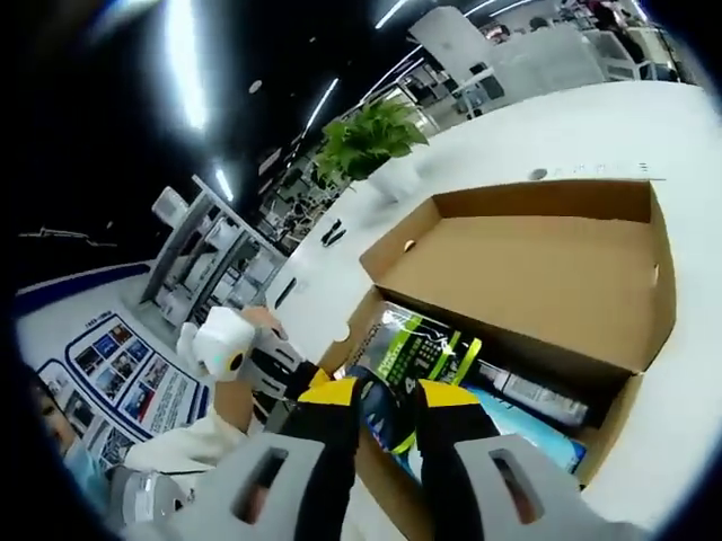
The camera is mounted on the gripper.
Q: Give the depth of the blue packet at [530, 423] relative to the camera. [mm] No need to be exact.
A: 113mm
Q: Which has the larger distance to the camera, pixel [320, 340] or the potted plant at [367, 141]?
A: The potted plant at [367, 141]
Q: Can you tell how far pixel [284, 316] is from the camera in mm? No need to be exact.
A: 829mm
